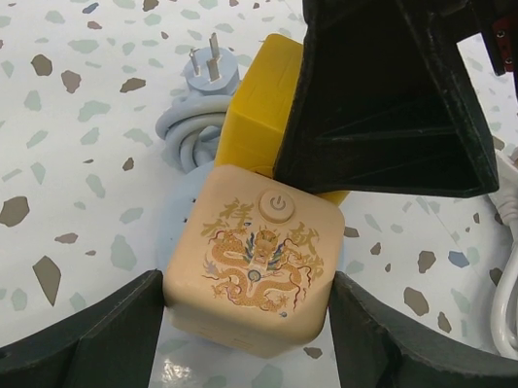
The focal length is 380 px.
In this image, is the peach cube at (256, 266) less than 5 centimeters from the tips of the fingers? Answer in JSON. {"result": true}
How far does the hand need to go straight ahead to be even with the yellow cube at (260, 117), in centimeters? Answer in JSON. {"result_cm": 4.1}
